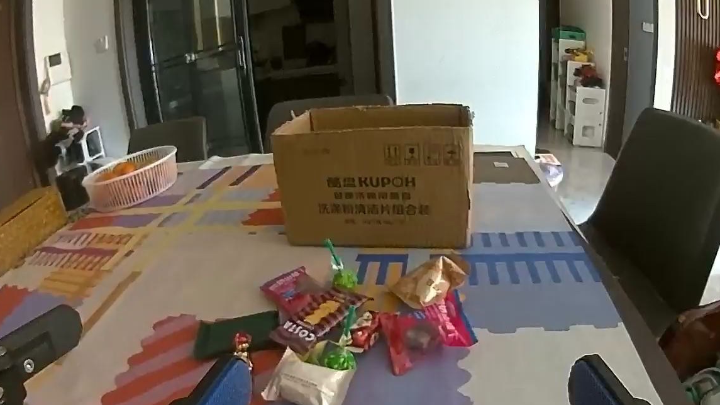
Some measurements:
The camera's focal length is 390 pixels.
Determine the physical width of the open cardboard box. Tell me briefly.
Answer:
The width of the open cardboard box is 23.0 cm.
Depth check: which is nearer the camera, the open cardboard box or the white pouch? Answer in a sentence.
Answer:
Comparing the open cardboard box with the white pouch, the nearer to the camera is the white pouch.
